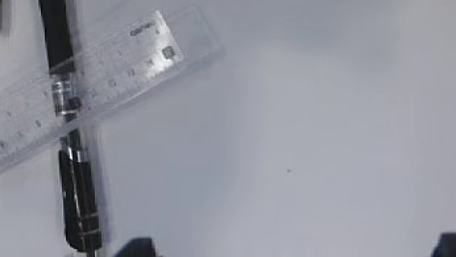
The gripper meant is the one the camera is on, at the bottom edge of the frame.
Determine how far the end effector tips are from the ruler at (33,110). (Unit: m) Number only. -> 0.222
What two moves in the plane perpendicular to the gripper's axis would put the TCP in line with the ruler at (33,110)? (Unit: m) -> left 0.117, down 0.049
